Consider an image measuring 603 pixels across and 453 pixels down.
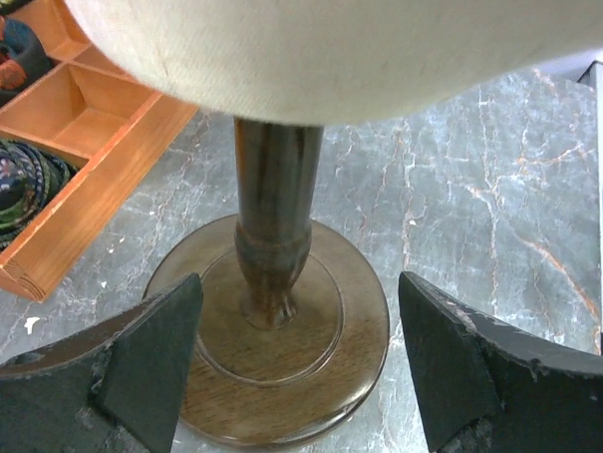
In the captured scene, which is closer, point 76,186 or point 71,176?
point 76,186

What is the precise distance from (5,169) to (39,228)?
40mm

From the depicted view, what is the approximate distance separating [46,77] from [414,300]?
1.063 feet

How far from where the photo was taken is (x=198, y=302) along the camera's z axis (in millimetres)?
143

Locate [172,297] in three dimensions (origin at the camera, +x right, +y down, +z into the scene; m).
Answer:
(-0.039, 0.021, 0.117)

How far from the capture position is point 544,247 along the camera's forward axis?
1.032 ft

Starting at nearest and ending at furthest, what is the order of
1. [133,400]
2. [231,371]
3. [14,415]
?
[14,415]
[133,400]
[231,371]

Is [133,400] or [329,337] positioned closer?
[133,400]

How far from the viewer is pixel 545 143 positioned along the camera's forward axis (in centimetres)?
39.3

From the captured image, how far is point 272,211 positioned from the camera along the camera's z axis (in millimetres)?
140

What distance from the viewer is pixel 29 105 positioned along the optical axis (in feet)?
0.964

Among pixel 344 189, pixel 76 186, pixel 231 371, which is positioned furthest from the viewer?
pixel 344 189

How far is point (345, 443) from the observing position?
21.9 cm

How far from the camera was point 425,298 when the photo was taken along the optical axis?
0.381 feet

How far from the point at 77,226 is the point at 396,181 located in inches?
9.86

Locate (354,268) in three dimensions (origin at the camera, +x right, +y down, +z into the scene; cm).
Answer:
(3.6, 2.9, 26.2)

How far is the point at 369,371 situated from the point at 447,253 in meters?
0.125

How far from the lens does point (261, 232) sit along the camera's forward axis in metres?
0.152

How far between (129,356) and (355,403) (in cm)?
16.2

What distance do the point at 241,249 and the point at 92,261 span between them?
0.512 feet

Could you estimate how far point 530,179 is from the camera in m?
0.360

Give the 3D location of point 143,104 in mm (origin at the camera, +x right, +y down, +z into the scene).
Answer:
(-132, -102, 325)

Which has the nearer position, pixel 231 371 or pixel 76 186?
pixel 231 371
